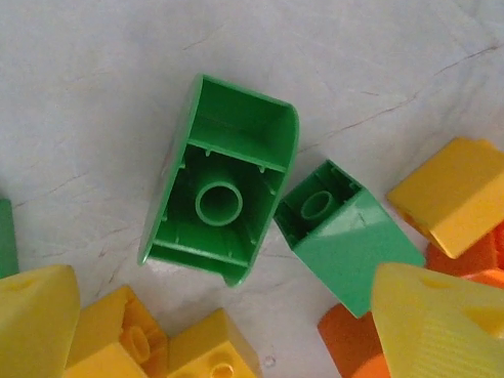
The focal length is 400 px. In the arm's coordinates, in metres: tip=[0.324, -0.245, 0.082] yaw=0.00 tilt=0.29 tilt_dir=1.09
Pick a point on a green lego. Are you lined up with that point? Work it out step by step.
Green lego: pixel (203, 224)
Where the gripper would land: (212, 239)
Offset right in the picture: about -0.002 m
Offset up in the picture: about 0.001 m
Picture right, in the arm's axes = (cos(yaw), sin(yaw)) = (cos(0.00), sin(0.00)) = (1.000, 0.000)
Picture up, in the arm's axes = (-sin(yaw), cos(yaw)) = (0.000, 1.000)
Move = offset right * picture right + offset up * picture up = -0.002 * (1.000, 0.000) + 0.001 * (0.000, 1.000) = (-0.002, 0.001) m
Target = tip + move = (0.324, -0.245) + (-0.002, 0.001) = (0.322, -0.244) m
Length of the move = sqrt((-0.002)^2 + 0.001^2) = 0.002 m
Lined up (within 0.02 m)? 0.002 < 0.02, so yes
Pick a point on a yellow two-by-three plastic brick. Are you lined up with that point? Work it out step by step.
Yellow two-by-three plastic brick: pixel (210, 349)
Where the gripper would land: (212, 239)
Offset right in the picture: about 0.001 m
Offset up in the picture: about -0.058 m
Picture right, in the arm's axes = (cos(yaw), sin(yaw)) = (cos(0.00), sin(0.00)) = (1.000, 0.000)
Picture up, in the arm's axes = (-sin(yaw), cos(yaw)) = (0.000, 1.000)
Move = offset right * picture right + offset up * picture up = 0.001 * (1.000, 0.000) + (-0.058) * (0.000, 1.000) = (0.001, -0.058) m
Target = tip + move = (0.324, -0.245) + (0.001, -0.058) = (0.325, -0.303) m
Length of the move = sqrt(0.001^2 + (-0.058)^2) = 0.058 m
Lined up (within 0.02 m)? 0.058 >= 0.02, so no
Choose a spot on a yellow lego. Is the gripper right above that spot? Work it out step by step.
Yellow lego: pixel (458, 196)
Where the gripper would land: (212, 239)
Offset right in the picture: about 0.087 m
Offset up in the picture: about 0.003 m
Picture right, in the arm's axes = (cos(yaw), sin(yaw)) = (cos(0.00), sin(0.00)) = (1.000, 0.000)
Picture up, in the arm's axes = (-sin(yaw), cos(yaw)) = (0.000, 1.000)
Move = offset right * picture right + offset up * picture up = 0.087 * (1.000, 0.000) + 0.003 * (0.000, 1.000) = (0.087, 0.003) m
Target = tip + move = (0.324, -0.245) + (0.087, 0.003) = (0.411, -0.242) m
Length of the move = sqrt(0.087^2 + 0.003^2) = 0.087 m
Lined up (within 0.02 m)? 0.087 >= 0.02, so no
